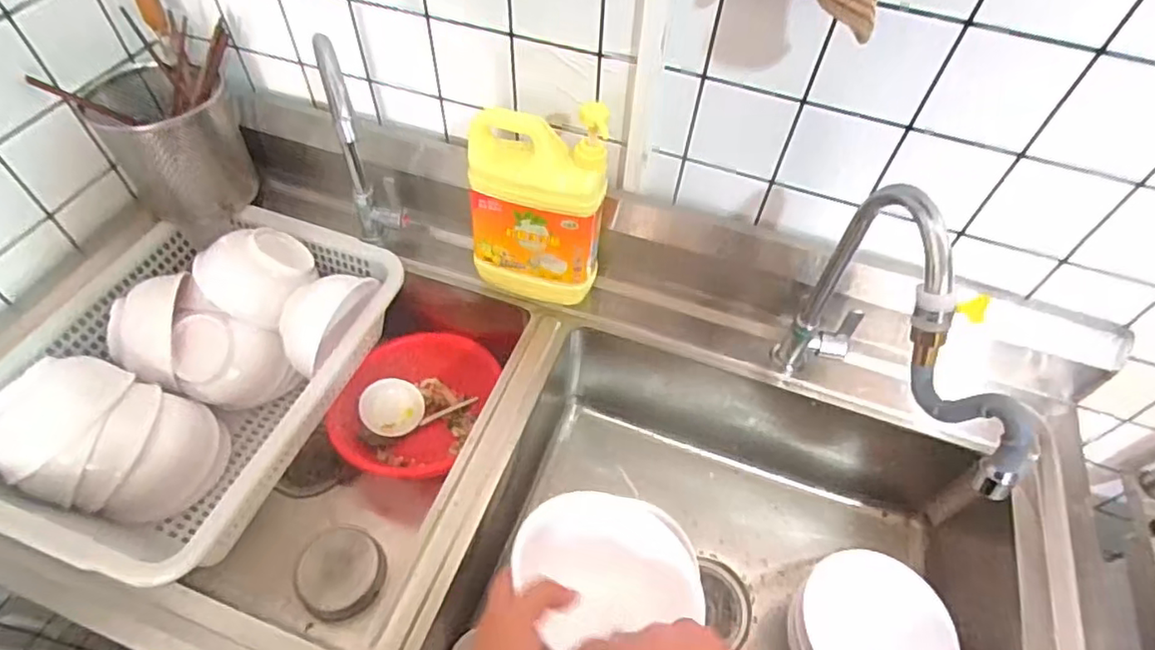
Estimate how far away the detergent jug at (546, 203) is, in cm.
67.9
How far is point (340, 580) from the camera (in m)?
0.712
